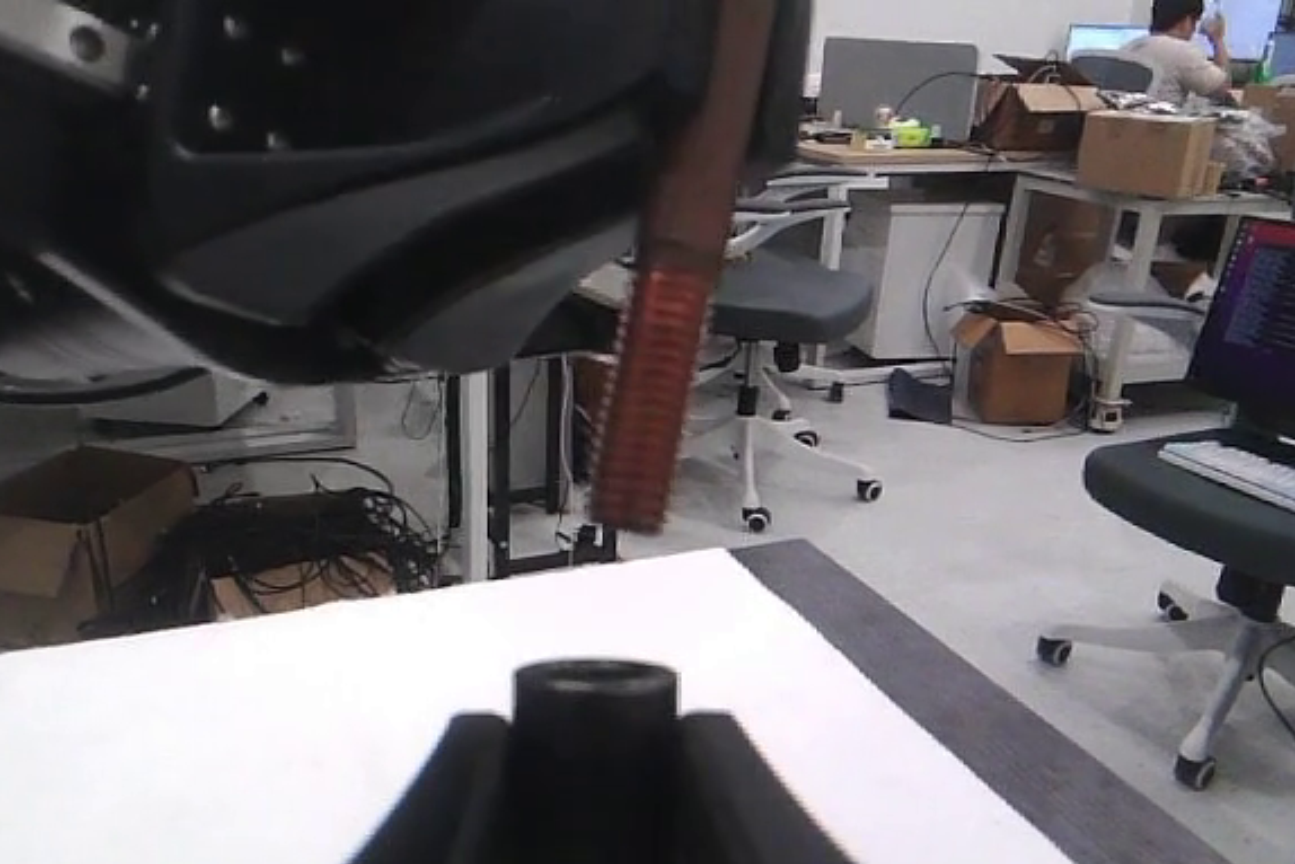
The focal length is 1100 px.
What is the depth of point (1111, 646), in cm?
194.4
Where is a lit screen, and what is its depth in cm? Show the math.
Location: (1264, 305)
Endpoints: (1249, 219), (1249, 407)
Size in pixels = 407 - 219 = 188 px
Physical size ≈ 30.6 cm
Depth = focal length × physical size / size in pixels = 1100 × 30.6 / 188 = 179.0 cm
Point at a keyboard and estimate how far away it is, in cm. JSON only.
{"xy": [1251, 468], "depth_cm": 172.2}
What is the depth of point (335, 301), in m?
0.144
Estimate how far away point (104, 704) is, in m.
0.613
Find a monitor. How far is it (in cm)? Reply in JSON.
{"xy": [894, 86], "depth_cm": 342.2}
